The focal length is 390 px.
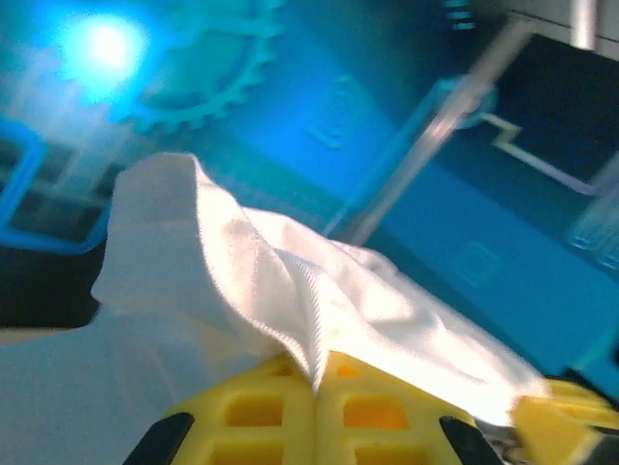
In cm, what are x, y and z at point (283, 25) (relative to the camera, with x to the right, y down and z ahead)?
(-3.6, -28.7, 53.1)

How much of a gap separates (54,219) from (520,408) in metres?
0.545

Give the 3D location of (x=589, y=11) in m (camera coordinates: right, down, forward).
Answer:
(0.510, -0.401, 0.693)

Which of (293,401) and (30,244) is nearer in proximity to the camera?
(293,401)

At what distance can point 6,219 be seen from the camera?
1.517ft

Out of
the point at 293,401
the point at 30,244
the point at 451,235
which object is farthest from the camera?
the point at 451,235

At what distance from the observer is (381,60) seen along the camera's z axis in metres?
0.685

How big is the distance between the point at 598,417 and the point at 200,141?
1.741 ft

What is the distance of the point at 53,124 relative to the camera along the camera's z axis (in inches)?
17.08

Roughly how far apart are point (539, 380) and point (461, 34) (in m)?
0.750

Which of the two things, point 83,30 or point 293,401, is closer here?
point 293,401

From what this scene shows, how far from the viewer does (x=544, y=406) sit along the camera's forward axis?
0.204 meters

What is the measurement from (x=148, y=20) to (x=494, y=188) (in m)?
0.690

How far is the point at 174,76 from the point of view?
0.485m

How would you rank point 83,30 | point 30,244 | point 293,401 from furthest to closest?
1. point 30,244
2. point 83,30
3. point 293,401

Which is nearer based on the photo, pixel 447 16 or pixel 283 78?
pixel 283 78

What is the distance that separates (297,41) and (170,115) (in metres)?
0.214

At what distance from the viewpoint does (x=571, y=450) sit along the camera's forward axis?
0.191m

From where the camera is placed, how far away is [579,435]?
0.191 m

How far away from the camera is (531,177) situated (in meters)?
0.759

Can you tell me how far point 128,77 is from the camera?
0.452 m

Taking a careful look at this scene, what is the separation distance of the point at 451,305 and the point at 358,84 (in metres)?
0.478

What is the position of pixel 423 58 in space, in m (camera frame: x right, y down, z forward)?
(0.222, -0.339, 0.744)
